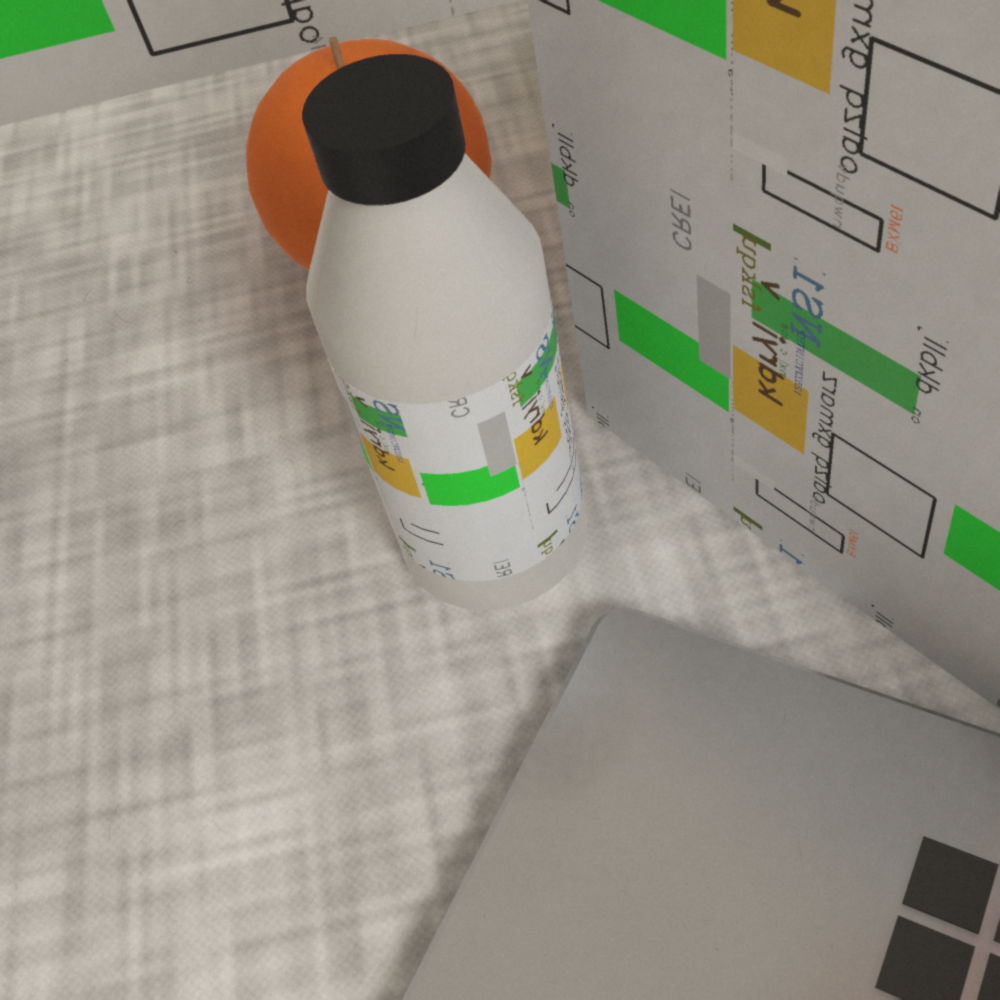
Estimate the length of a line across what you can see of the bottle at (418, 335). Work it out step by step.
Real size ≈ 5.1 cm
Endpoints: (326, 351), (552, 312)
Size in pixels = √((552 - 326)² + (351 - 312)²) = 229 px
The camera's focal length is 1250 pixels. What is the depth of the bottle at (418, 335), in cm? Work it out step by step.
Distance = focal length × real size / size in pixels = 1250 × 5.1 / 229 = 27.8 cm
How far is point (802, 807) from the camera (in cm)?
28.3
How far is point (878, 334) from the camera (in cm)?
24.7
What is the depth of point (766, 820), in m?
0.283
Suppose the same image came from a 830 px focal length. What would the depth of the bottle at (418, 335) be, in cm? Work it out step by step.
Distance = focal length × real size / size in pixels = 830 × 5.1 / 229 = 18.5 cm
